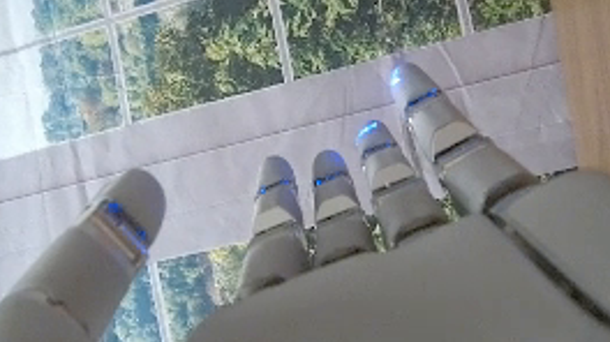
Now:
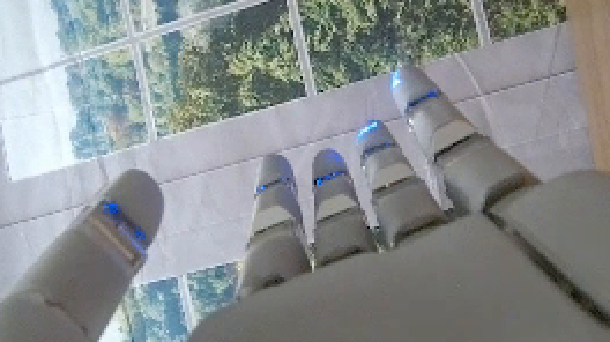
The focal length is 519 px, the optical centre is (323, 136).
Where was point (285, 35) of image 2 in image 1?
[263, 20]
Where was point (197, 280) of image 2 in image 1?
[168, 269]
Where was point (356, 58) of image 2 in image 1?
[336, 45]
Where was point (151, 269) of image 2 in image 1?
hidden
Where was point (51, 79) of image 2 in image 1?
[26, 60]
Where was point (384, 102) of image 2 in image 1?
[364, 90]
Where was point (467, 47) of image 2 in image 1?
[449, 36]
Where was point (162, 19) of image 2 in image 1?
[139, 1]
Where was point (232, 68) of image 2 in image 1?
[209, 52]
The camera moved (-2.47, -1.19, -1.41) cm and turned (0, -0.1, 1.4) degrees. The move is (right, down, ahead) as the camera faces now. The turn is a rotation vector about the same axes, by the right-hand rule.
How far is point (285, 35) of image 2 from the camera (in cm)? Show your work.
In image 1: (263, 20)
Lens distortion: small, but non-square pixels can throw off triangulation
Depth by eye: about 59.6 cm
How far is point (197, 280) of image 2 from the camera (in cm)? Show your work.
In image 1: (168, 269)
Lens distortion: small, but non-square pixels can throw off triangulation
Depth by eye: about 60.4 cm
